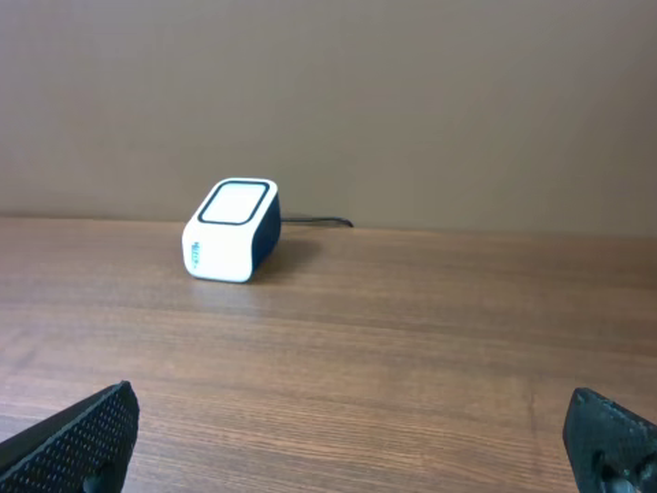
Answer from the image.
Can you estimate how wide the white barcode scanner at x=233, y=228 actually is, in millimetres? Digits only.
112
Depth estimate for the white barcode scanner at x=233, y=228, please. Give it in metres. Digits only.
0.501
